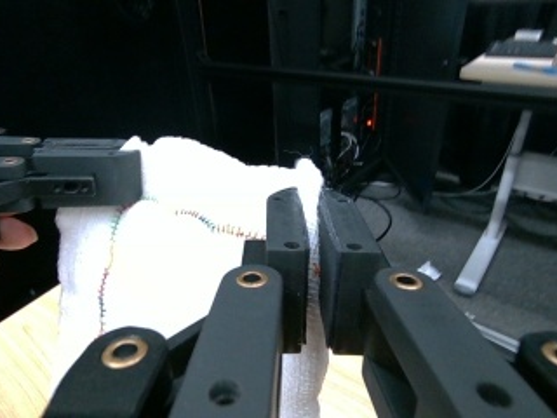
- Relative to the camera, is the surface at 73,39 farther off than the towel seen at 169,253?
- Yes.
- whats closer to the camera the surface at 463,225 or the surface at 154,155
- Should be the surface at 154,155.
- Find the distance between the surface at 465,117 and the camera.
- I'd say 1.77 metres.
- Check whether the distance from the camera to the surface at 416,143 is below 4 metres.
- Yes.
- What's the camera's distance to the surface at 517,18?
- It's roughly 1.51 metres from the lens.
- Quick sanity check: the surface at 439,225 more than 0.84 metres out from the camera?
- Yes.
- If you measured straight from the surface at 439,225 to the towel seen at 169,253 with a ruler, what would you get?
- Estimated: 1.68 metres.
